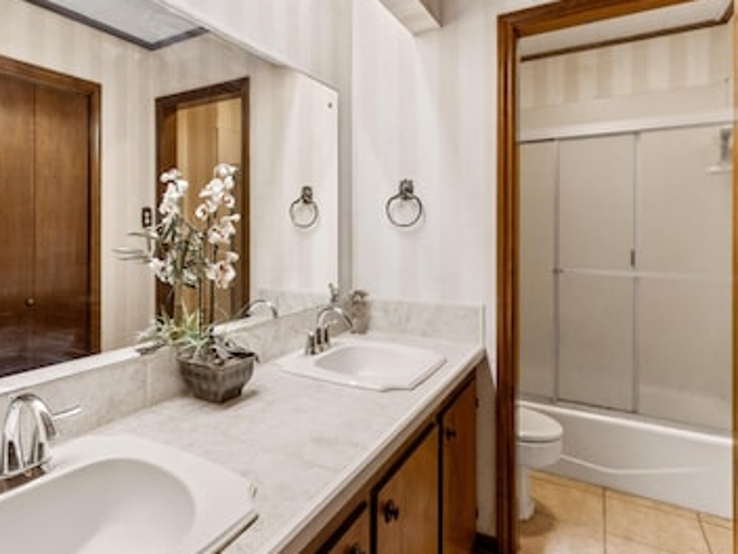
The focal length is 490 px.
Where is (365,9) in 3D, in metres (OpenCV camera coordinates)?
(-0.03, -1.24, 2.24)

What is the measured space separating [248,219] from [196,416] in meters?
0.80

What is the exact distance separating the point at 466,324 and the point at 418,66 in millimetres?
1110

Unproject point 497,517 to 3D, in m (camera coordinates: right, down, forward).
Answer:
(0.47, 0.94, 2.22)

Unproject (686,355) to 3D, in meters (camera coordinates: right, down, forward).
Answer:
(1.69, 0.41, 3.29)

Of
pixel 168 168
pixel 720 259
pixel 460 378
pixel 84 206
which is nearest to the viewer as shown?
pixel 84 206

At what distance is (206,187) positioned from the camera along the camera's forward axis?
4.69 ft

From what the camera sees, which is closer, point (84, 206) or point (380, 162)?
point (84, 206)

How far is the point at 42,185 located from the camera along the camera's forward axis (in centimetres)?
99

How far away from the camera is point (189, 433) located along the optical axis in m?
1.07

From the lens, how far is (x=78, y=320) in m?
1.08

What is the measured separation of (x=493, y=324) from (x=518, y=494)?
0.78 m

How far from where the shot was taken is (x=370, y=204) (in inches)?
90.4

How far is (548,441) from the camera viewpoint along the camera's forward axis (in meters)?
2.44

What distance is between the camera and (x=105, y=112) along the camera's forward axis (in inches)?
44.6

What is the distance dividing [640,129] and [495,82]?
1584mm

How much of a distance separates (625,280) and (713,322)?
1.45 ft

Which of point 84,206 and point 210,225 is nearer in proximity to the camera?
point 84,206

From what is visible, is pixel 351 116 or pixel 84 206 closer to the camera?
pixel 84 206

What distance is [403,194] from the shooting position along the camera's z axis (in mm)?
2213

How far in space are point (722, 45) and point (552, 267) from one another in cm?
147

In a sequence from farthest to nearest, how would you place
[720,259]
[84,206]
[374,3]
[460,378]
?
[720,259], [374,3], [460,378], [84,206]

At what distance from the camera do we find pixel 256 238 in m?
1.78
